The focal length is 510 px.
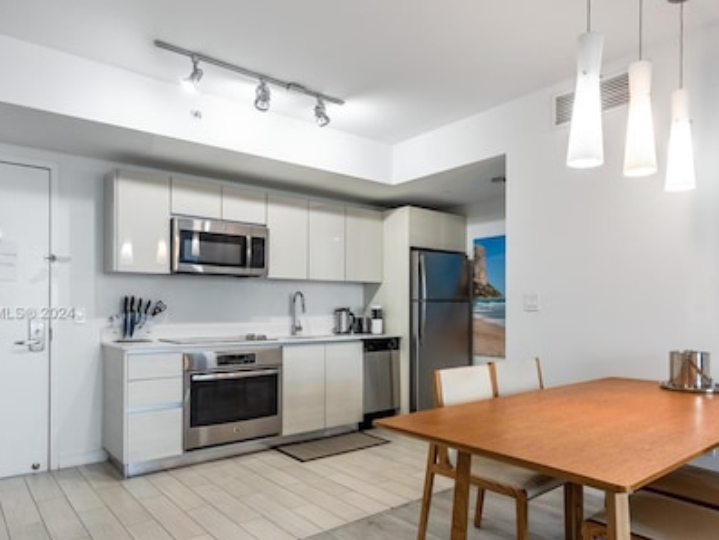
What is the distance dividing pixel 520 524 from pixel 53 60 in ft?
11.1

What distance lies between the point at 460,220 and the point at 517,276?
1859 millimetres

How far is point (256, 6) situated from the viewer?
2.64 meters

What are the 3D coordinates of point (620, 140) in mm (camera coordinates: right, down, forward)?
(1530, -750, 2878)

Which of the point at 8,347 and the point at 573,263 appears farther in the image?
the point at 8,347

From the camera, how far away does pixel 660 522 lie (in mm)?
1404

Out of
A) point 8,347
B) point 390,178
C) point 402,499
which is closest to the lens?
point 402,499

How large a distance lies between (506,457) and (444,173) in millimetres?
3084

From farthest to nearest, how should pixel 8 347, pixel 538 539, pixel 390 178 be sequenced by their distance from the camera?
pixel 390 178 > pixel 8 347 > pixel 538 539

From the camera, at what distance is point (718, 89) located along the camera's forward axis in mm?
2473

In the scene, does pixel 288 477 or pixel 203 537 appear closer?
pixel 203 537

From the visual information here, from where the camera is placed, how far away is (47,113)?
3157 millimetres

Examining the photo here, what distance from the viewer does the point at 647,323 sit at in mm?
2652

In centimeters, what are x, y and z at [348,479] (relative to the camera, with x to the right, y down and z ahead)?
(-6, 139, 330)

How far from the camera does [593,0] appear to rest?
242 cm

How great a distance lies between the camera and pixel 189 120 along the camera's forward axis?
3.55m

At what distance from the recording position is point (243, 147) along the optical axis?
3.75m

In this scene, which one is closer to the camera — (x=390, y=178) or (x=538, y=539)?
(x=538, y=539)

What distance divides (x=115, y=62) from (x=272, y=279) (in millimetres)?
2005

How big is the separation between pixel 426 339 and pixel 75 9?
11.1 feet

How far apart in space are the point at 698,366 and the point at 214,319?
3557 mm

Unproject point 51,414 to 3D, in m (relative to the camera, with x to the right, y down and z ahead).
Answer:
(-2.11, 1.02, 3.77)

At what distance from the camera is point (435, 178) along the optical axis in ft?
14.0
